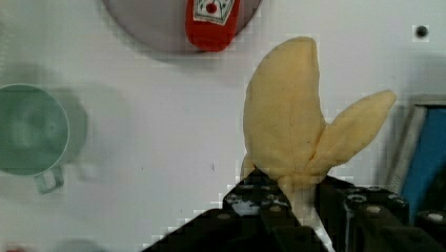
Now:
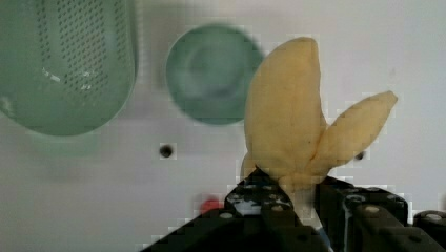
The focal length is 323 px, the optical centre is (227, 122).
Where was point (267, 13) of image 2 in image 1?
out of view
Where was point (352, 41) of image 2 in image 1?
out of view
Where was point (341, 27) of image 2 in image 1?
out of view
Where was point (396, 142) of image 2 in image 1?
out of view
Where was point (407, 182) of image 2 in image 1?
out of view
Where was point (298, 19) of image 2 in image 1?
out of view
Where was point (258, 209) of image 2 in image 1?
on the gripper
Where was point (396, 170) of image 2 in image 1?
out of view
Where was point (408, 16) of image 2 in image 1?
out of view
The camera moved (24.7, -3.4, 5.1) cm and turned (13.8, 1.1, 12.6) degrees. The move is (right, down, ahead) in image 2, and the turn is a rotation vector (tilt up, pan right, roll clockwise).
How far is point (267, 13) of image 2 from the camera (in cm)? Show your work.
In image 1: out of view, so can't triangulate
Estimated depth ≈ 45.2 cm
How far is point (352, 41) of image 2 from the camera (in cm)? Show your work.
In image 1: out of view, so can't triangulate
Estimated depth ≈ 45.7 cm
